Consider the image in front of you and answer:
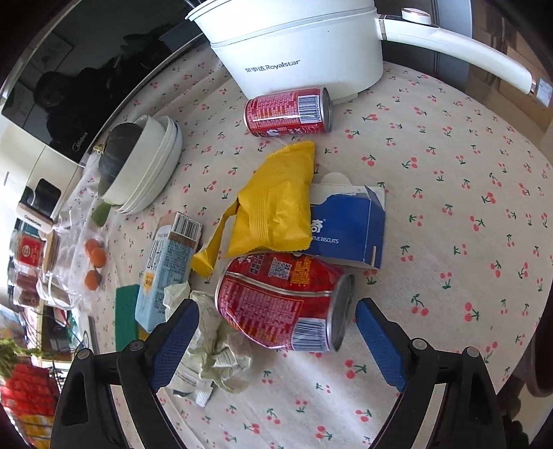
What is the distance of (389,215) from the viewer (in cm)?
15.1

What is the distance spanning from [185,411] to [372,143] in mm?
346

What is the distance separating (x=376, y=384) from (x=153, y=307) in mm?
191

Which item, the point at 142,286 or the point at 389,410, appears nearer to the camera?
the point at 389,410

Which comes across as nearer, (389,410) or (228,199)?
(389,410)

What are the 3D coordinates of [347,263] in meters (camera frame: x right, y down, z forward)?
(0.048, 0.014, 0.139)

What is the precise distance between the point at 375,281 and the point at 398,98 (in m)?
0.22

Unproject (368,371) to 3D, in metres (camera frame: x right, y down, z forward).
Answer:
(0.063, 0.090, 0.119)

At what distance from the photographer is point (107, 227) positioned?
32.5 cm

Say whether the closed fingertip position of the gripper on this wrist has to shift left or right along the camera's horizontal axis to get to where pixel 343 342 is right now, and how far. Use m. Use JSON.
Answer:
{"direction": "right", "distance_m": 0.045}

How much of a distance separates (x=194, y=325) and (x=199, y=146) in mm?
259

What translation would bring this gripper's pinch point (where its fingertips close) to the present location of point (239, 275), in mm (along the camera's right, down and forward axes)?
(-26, -16, 4)

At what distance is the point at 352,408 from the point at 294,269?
0.12 m

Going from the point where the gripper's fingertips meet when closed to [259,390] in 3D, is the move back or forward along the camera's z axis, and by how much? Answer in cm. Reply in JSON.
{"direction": "forward", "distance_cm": 2.3}

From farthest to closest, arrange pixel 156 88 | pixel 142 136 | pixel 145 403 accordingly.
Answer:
pixel 156 88 > pixel 142 136 > pixel 145 403

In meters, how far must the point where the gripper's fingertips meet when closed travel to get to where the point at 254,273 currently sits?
0.03

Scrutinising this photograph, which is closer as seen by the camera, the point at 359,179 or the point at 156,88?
the point at 359,179

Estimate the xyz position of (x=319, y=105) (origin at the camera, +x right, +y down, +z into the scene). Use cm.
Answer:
(3.8, -12.5, 16.2)

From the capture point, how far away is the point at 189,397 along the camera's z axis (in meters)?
0.16

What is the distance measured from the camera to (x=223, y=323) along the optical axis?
0.488 ft

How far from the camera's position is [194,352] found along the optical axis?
131 millimetres

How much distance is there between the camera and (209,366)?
5.35 inches

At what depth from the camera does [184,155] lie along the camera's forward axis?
0.917ft

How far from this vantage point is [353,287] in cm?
14.2

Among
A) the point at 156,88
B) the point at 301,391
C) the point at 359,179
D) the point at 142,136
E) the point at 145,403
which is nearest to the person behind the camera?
the point at 145,403

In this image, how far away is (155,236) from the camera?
0.20m

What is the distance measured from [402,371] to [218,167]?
257 mm
